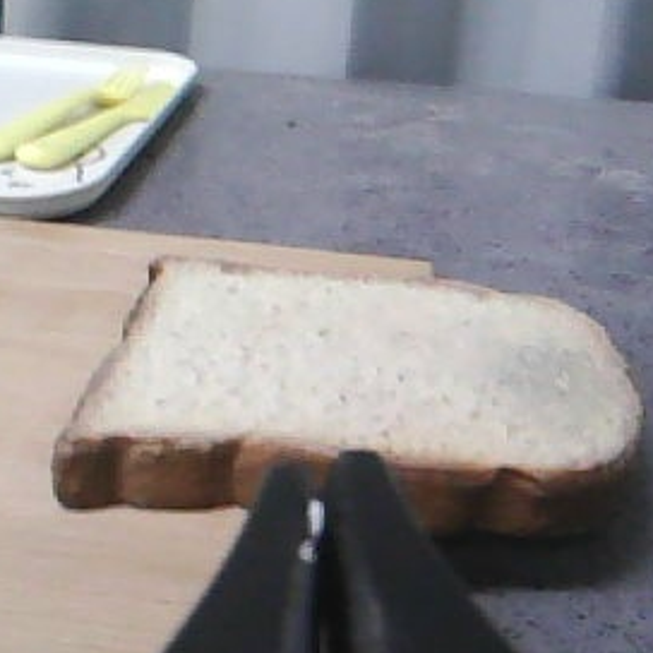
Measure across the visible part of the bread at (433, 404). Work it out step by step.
Real size ≈ 13.7 cm
Opposite edges: (92, 380), (641, 419)
Size in the image = √((641 − 92)² + (419 − 380)²) = 550 px
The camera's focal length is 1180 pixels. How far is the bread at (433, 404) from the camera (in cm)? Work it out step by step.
Depth = focal length × real size / size in the image = 1180 × 13.7 / 550 = 29.4 cm
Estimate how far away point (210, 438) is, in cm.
27.3
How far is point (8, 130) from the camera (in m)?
0.559
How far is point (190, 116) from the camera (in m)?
0.646
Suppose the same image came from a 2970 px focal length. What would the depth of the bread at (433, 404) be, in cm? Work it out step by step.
Depth = focal length × real size / size in the image = 2970 × 13.7 / 550 = 74.0 cm
